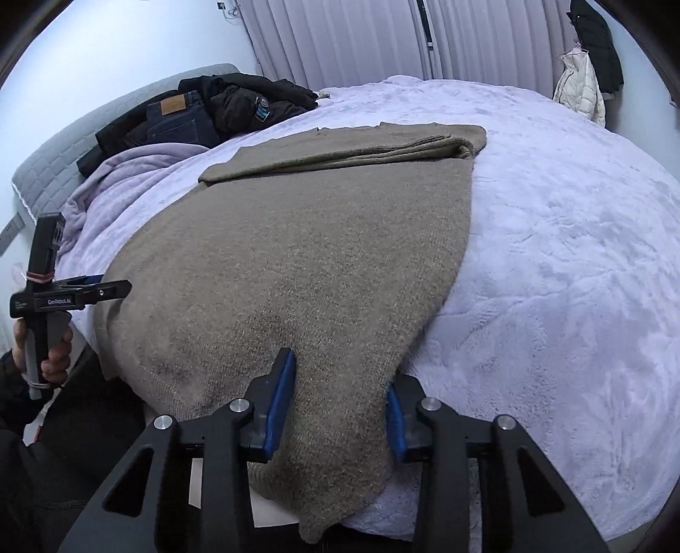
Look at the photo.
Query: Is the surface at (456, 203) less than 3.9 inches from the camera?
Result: no
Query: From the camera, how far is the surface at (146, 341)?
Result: 6.1 inches
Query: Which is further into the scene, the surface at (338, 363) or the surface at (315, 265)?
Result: the surface at (315, 265)
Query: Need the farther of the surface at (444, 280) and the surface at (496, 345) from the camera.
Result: the surface at (444, 280)
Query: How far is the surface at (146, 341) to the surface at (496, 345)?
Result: 8.5 inches
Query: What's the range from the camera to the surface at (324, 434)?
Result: 3.6 inches
